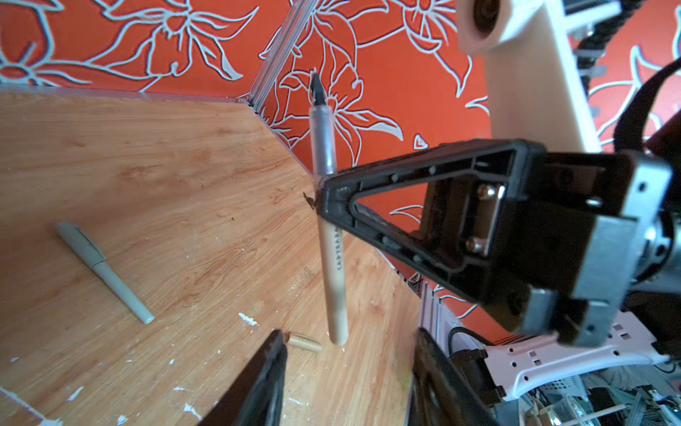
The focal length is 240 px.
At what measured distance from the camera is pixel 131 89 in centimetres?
45.6

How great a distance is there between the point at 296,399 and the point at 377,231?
1.034 feet

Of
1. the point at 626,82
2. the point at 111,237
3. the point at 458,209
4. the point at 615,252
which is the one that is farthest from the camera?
the point at 626,82

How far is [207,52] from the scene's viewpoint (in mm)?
519

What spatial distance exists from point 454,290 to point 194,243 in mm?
363

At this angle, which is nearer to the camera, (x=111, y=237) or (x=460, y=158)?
(x=460, y=158)

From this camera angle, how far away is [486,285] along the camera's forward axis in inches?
3.90

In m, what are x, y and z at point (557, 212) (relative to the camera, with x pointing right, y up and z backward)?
(0.075, -0.002, -0.085)

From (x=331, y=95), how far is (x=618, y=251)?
674mm

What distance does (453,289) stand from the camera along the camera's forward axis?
0.336 feet

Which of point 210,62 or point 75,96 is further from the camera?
point 210,62

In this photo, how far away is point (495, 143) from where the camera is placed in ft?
0.30

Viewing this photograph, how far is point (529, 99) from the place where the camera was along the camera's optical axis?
109mm

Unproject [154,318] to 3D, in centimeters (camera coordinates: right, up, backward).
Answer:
(-21.5, -12.0, -26.7)

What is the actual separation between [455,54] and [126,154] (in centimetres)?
64.9

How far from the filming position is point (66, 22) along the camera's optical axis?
0.33 meters

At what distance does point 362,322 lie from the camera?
46.7cm

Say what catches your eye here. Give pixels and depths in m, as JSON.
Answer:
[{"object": "tan pen", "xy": [334, 258], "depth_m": 0.113}, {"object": "tan cap", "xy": [304, 341], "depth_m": 0.356}]
